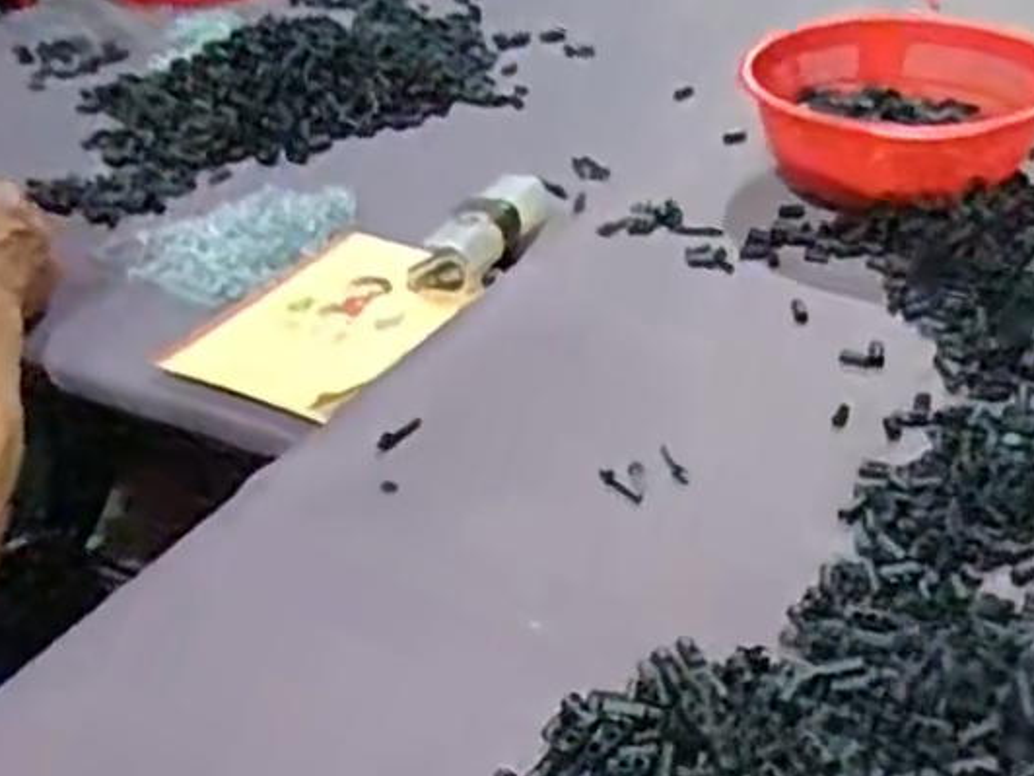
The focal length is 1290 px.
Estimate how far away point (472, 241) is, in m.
0.925
